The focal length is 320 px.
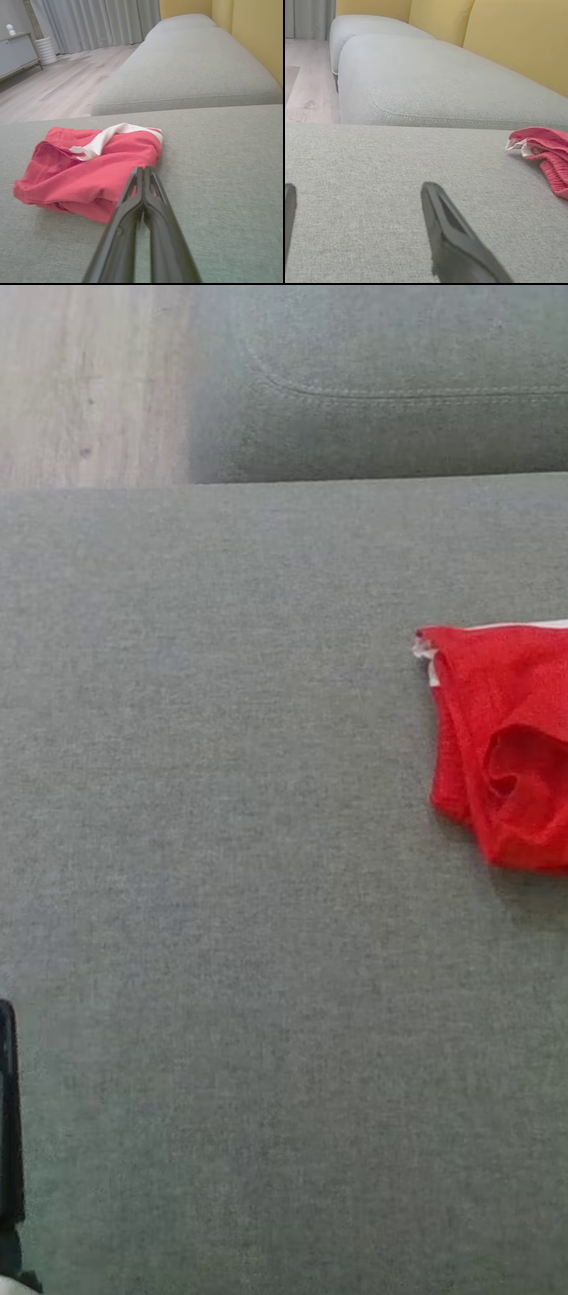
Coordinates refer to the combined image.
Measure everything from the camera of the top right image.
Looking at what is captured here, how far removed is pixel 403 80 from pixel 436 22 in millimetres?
1466

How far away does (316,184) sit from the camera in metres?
0.27

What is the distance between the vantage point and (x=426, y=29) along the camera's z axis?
7.561 feet

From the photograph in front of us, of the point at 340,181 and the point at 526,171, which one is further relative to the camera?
the point at 526,171

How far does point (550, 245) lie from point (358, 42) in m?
1.22

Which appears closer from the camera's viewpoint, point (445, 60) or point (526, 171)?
point (526, 171)

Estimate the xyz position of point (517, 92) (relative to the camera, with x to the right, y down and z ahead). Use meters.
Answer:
(0.209, -0.113, 0.825)

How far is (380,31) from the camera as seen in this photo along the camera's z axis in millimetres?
1694

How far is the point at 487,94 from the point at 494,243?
55.3cm

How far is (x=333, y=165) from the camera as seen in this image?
31.0 cm

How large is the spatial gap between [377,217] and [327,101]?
1.49 meters

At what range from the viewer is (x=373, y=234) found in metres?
0.23

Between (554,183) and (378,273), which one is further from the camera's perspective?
(554,183)

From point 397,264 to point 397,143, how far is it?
197 millimetres

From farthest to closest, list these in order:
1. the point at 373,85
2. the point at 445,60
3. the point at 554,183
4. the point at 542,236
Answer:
1. the point at 445,60
2. the point at 373,85
3. the point at 554,183
4. the point at 542,236

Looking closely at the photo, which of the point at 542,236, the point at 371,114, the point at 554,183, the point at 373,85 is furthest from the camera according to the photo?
the point at 373,85

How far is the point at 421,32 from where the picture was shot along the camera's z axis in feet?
6.36

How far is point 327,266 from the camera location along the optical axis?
197 millimetres

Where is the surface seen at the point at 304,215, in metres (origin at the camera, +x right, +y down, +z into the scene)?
(-0.094, 0.057, 0.234)

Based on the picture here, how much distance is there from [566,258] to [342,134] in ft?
0.89

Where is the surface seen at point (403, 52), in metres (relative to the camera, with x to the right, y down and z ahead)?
(-0.078, -0.292, 1.090)

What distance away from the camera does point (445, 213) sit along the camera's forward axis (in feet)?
0.30

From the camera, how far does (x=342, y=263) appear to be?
20.1 centimetres
